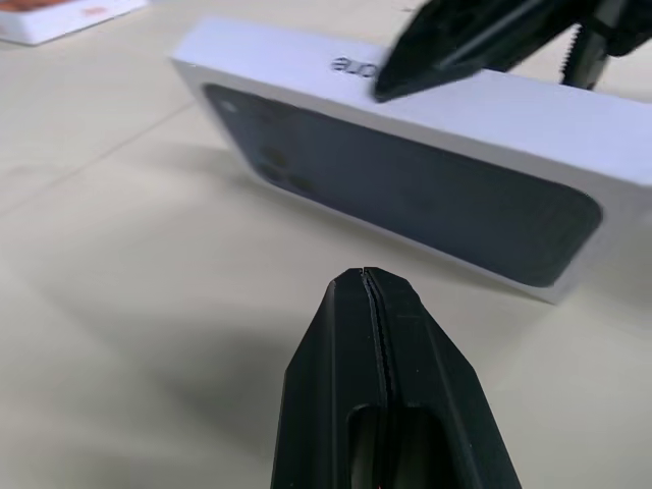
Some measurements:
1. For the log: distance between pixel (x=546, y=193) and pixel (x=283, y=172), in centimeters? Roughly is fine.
Looks like 11 cm.
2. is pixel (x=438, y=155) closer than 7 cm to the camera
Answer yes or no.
No.
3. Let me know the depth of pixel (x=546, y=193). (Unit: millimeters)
About 114 mm from the camera.
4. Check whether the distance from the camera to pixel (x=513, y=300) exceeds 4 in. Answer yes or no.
Yes.
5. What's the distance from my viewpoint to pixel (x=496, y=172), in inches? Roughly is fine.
5 in.
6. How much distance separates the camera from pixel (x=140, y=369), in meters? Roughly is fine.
Somewhere near 0.14 m.
